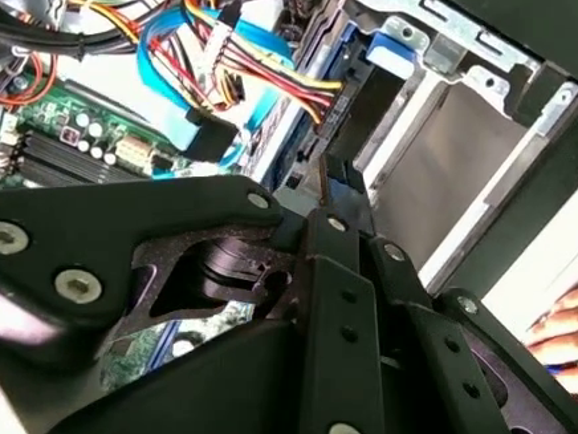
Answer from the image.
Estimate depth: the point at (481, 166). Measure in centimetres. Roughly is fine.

About 25 cm.

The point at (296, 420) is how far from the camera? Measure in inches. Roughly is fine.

It's roughly 3 in from the lens.

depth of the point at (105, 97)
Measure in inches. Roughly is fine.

Roughly 14 in.

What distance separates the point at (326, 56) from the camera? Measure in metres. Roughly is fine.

Roughly 0.19 m.

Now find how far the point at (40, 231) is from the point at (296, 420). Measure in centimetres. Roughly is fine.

Close to 5 cm.

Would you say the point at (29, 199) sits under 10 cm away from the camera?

Yes.

